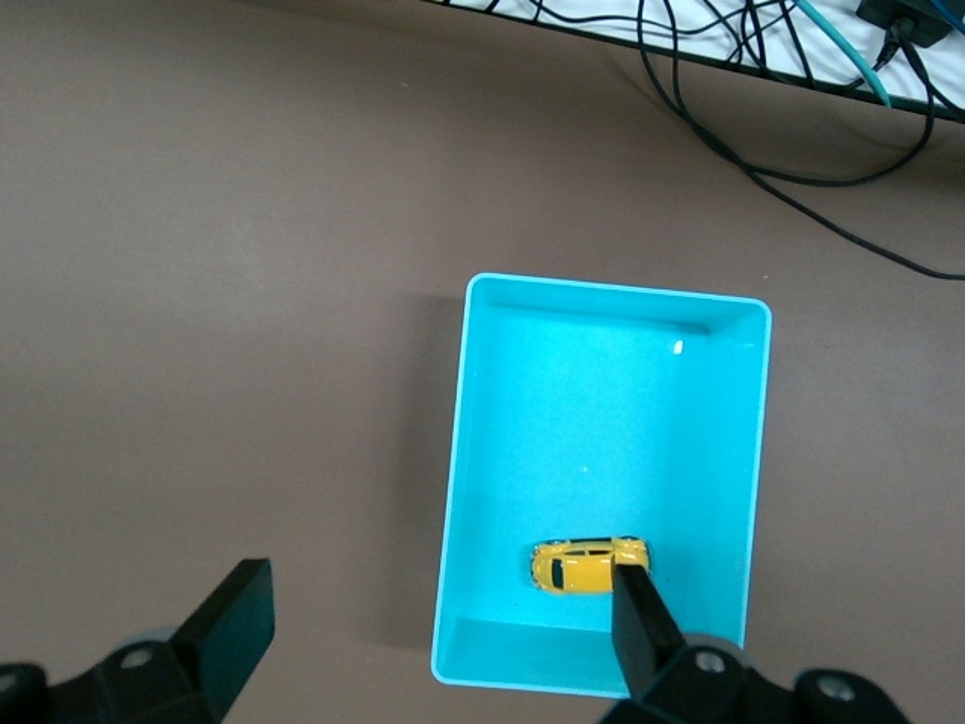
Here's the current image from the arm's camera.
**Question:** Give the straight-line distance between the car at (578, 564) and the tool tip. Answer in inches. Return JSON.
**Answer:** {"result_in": 15.0}

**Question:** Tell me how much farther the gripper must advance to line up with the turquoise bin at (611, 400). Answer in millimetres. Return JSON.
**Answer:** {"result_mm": 390}

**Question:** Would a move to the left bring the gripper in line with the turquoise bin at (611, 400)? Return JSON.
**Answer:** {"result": false}

